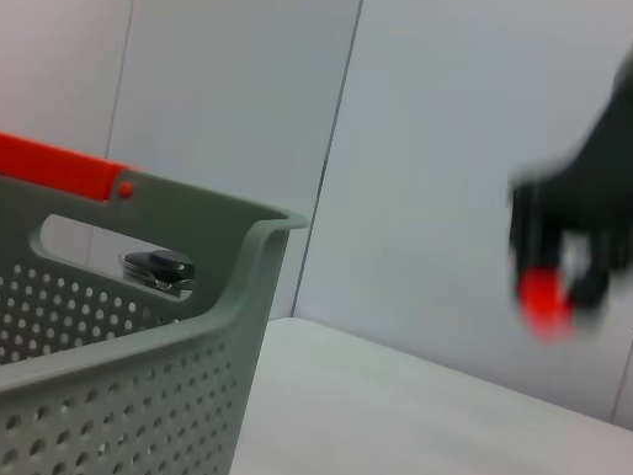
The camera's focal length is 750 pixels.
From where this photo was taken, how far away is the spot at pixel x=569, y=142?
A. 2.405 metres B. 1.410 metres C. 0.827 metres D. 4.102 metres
C

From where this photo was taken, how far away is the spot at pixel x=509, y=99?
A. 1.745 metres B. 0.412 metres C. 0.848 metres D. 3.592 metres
C

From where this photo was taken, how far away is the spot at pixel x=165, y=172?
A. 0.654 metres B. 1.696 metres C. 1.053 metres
A

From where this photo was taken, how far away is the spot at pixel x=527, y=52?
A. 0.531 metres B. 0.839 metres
B

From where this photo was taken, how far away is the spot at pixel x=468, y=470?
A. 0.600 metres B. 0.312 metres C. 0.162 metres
A

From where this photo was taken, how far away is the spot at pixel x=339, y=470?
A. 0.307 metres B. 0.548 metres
B

